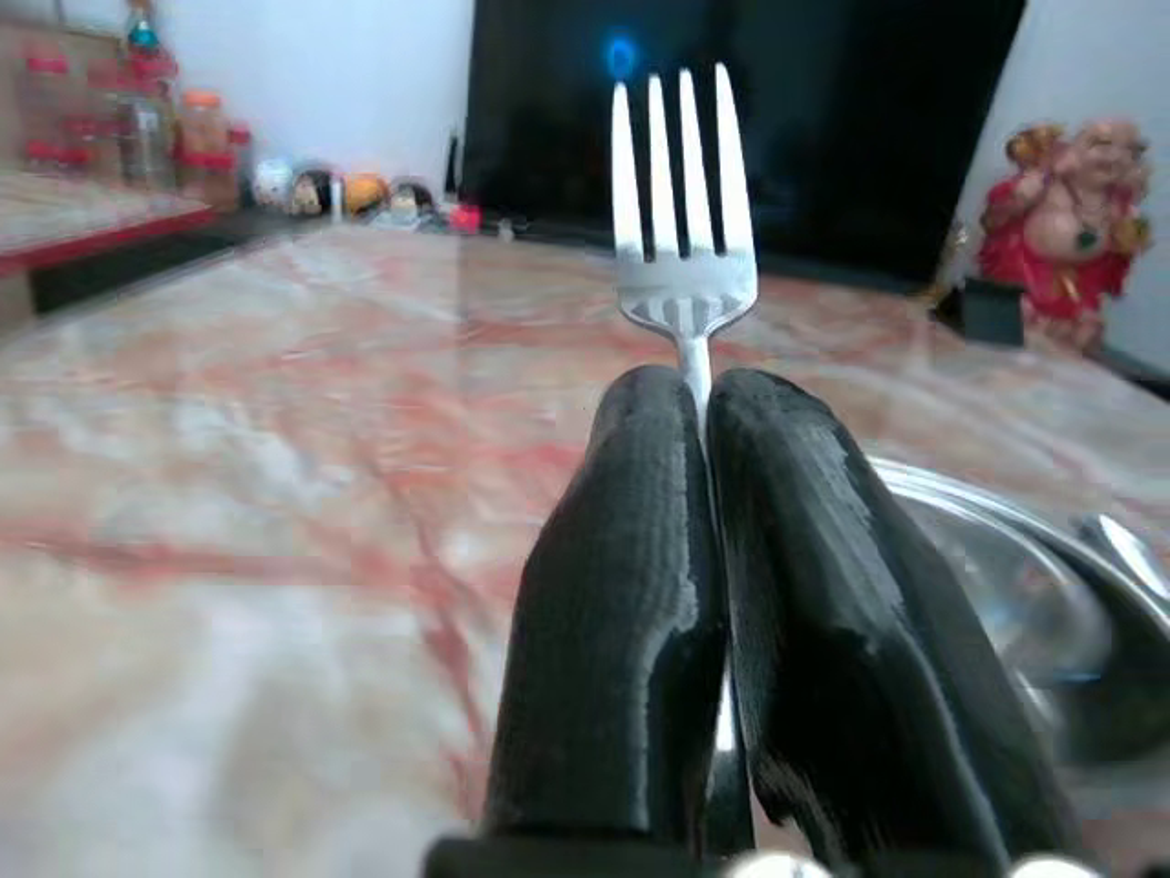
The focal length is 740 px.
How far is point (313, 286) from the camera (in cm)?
62.9
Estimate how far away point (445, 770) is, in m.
0.20
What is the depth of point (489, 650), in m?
0.24
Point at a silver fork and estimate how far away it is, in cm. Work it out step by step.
Position in the image: (684, 300)
Edges: (619, 266), (754, 251)
Size in pixels = √((754 - 619)² + (266 - 251)²) = 136 px
True size ≈ 2.2 cm
Distance = focal length × true size / size in pixels = 740 × 2.2 / 136 = 12.0 cm
